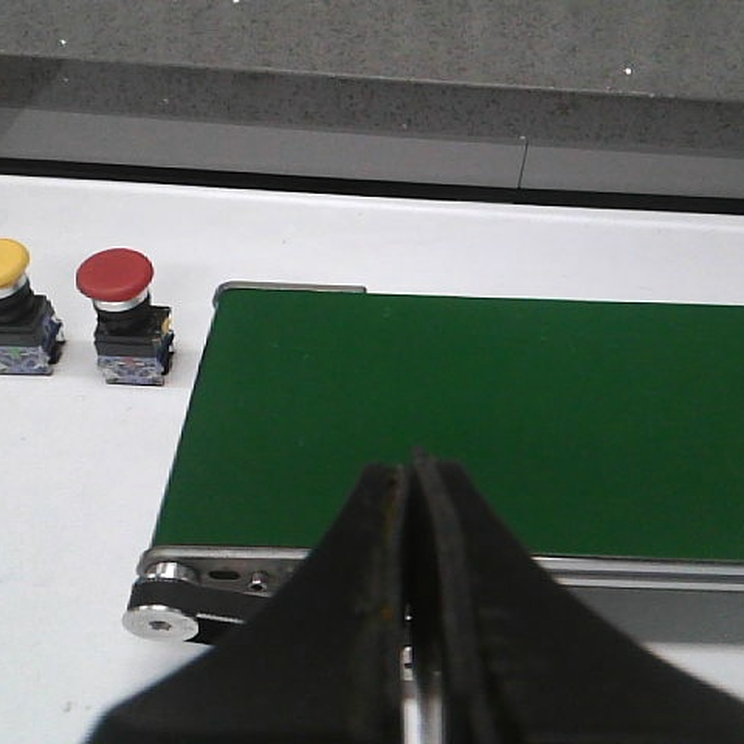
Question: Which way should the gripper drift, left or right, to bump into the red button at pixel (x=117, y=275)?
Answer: left

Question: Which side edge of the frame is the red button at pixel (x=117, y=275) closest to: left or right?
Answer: left

